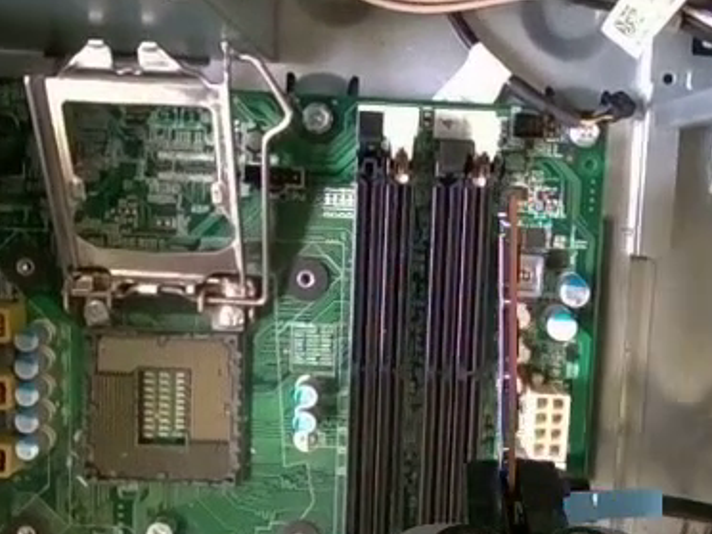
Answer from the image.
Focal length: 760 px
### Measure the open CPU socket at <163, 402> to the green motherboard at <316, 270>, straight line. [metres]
0.056

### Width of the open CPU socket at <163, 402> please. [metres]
0.038

